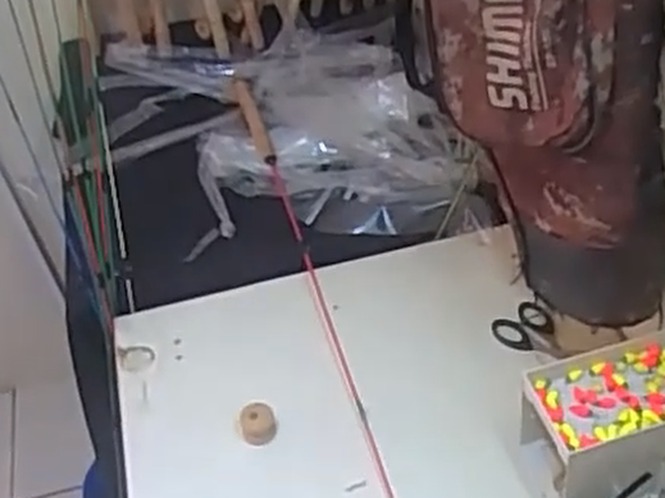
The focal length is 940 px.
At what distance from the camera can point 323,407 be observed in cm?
90.6

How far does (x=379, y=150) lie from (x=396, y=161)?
0.140ft

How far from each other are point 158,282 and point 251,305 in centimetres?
11.0

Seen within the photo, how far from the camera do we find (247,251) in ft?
3.492

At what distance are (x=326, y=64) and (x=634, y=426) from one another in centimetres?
70.4

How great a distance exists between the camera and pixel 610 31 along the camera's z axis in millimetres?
639

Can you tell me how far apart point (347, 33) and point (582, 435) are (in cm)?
72.4

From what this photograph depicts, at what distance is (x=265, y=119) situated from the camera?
3.944ft

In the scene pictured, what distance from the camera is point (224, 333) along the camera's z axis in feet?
3.236

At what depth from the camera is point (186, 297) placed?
1028 millimetres

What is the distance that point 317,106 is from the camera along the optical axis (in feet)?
3.876

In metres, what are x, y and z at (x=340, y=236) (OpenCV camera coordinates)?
(0.009, -0.015, 1.062)

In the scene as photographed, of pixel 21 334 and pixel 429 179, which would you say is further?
pixel 21 334

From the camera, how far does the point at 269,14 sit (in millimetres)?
1414

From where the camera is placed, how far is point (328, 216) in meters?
1.085

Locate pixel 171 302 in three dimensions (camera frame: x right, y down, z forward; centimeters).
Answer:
(-17.5, 5.8, 102.6)

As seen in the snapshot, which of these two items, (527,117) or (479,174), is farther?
(479,174)

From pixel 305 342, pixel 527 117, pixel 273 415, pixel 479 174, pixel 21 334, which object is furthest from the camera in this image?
pixel 21 334

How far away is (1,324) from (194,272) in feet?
2.720

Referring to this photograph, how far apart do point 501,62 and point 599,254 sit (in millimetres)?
179

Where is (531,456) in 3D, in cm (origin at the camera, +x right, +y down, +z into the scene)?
(17.8, 18.6, 83.0)

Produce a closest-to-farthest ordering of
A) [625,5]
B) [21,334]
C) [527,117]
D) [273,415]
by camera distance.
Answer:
[625,5], [527,117], [273,415], [21,334]

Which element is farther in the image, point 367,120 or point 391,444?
point 367,120
